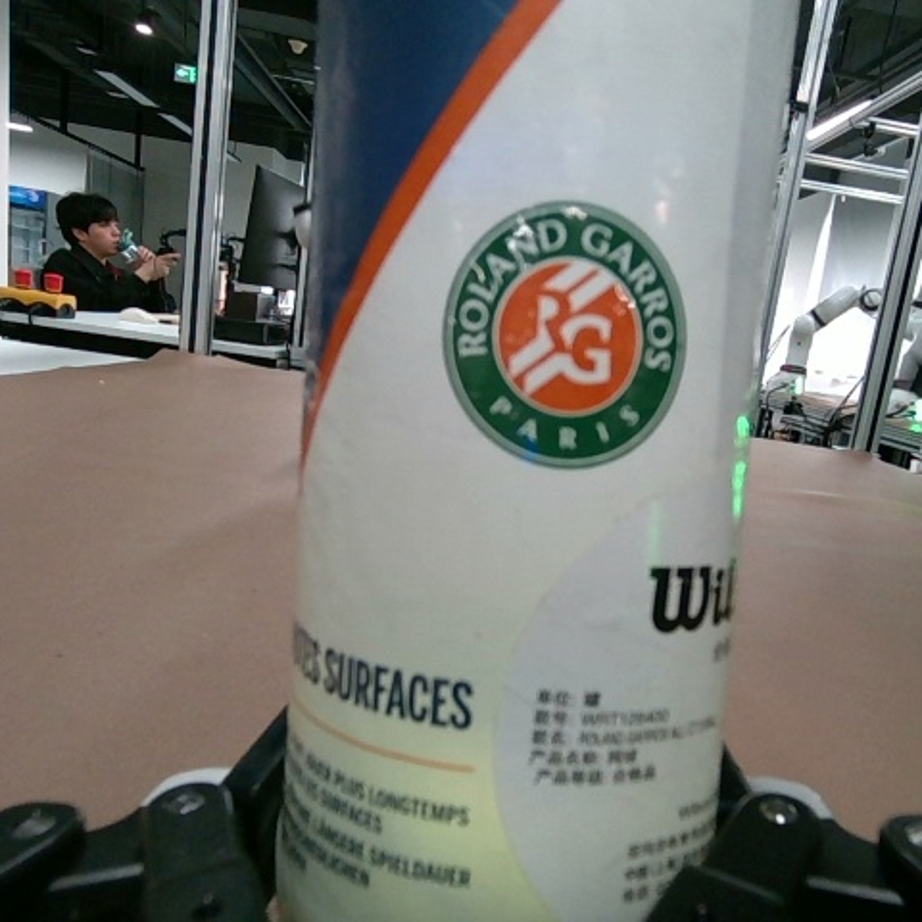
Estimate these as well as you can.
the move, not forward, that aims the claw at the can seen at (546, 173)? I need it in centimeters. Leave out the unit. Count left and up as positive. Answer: (-1.1, +10.2)
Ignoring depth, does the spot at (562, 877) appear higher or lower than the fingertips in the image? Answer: lower
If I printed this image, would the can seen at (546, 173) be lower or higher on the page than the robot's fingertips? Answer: higher
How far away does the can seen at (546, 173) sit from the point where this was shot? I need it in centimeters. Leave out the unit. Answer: 8.3
